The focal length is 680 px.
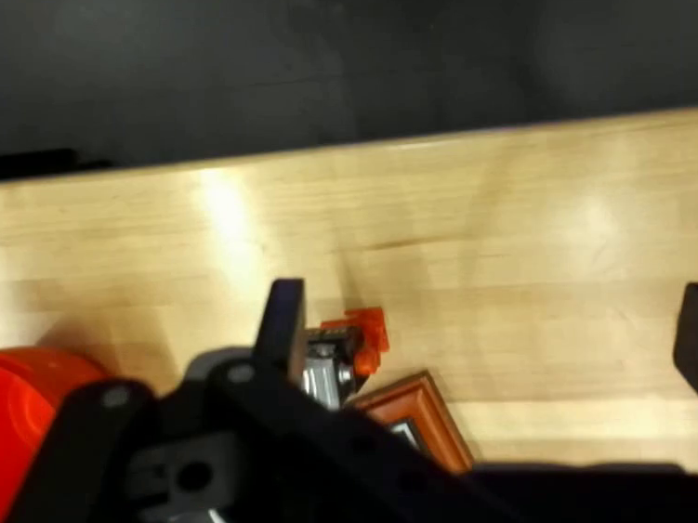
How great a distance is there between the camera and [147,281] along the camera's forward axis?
0.490m

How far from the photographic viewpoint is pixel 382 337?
0.440 meters

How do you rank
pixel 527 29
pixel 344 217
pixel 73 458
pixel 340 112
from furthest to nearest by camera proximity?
pixel 340 112
pixel 527 29
pixel 344 217
pixel 73 458

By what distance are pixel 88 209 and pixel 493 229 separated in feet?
0.928

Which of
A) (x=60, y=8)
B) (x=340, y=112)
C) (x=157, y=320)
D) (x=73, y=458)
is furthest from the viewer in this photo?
(x=60, y=8)

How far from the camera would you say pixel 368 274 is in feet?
1.475

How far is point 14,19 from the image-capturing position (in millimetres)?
1454

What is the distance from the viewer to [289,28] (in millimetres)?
1319

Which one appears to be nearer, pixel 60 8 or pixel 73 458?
pixel 73 458

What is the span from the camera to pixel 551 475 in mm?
96

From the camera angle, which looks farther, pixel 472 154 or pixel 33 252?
pixel 33 252

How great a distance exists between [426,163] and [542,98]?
35.33 inches

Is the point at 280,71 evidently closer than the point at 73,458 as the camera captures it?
No

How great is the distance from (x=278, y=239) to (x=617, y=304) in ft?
0.724

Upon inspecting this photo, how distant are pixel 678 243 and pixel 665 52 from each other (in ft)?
3.018

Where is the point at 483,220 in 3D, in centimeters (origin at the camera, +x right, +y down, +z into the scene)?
(8.5, -2.6, 42.4)

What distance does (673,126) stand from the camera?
1.268 feet

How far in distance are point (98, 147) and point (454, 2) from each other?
805mm

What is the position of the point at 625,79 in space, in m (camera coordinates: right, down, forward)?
(0.495, -0.326, 1.192)

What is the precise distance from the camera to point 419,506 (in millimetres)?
81

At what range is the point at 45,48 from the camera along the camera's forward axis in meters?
1.452

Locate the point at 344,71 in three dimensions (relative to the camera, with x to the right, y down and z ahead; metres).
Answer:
(-0.009, -0.371, 1.311)

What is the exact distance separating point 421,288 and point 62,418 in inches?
13.79
